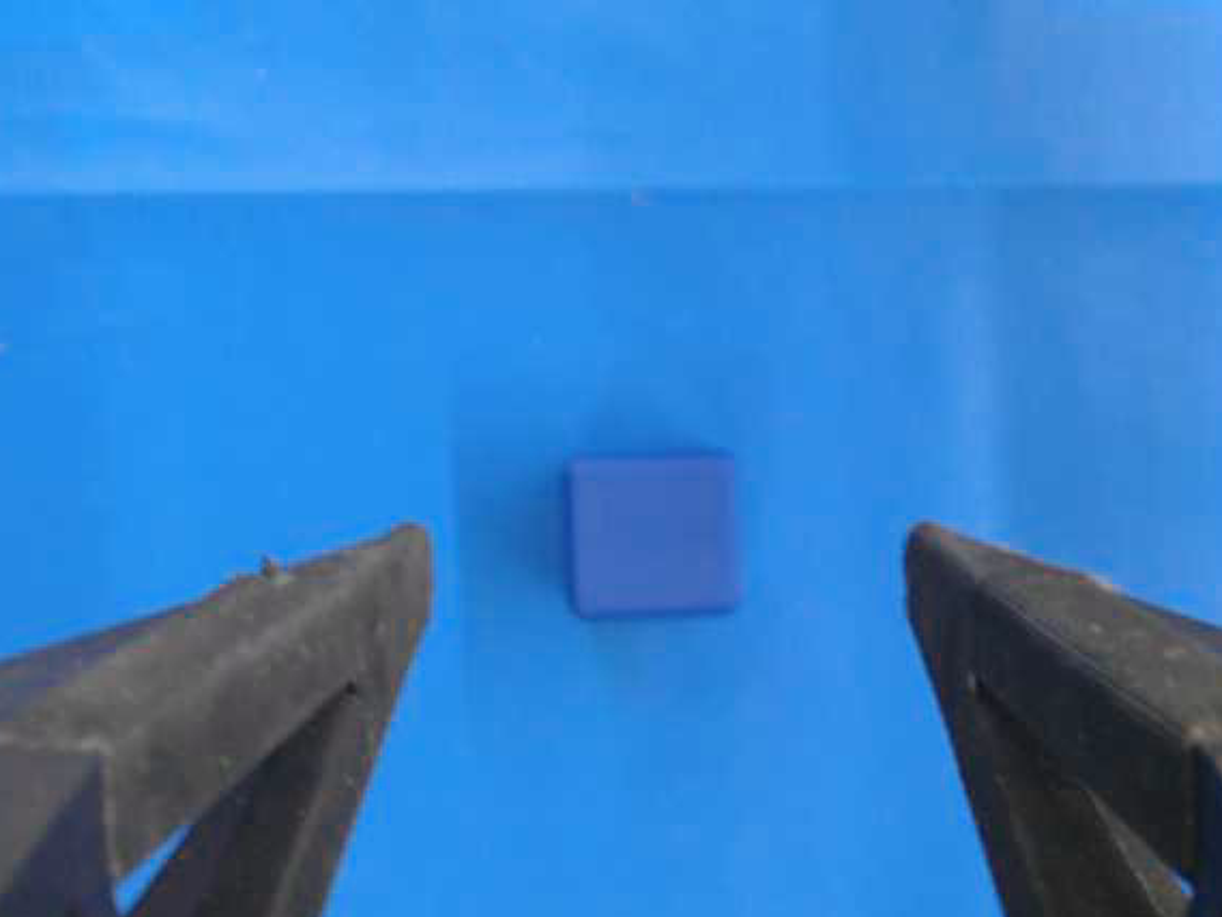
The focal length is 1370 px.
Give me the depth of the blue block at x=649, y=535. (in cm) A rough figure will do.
31 cm

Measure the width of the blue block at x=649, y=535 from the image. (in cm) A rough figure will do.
4 cm

